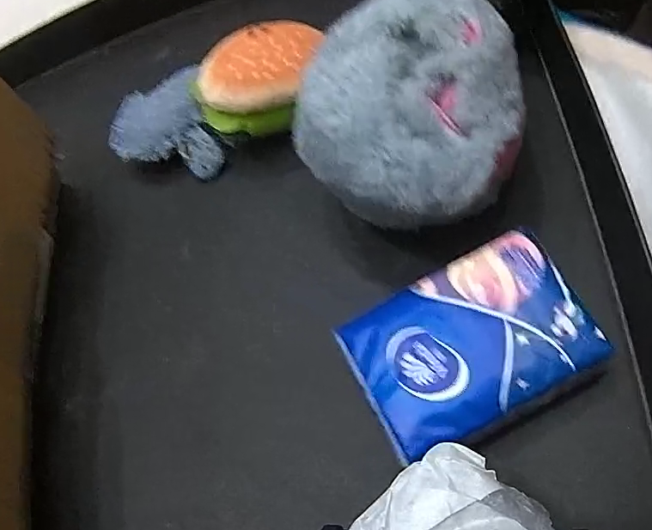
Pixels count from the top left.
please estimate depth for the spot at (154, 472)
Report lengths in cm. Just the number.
21.1
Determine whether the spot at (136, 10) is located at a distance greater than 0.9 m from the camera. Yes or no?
no
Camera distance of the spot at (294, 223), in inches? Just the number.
9.7
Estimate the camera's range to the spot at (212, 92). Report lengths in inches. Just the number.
10.1
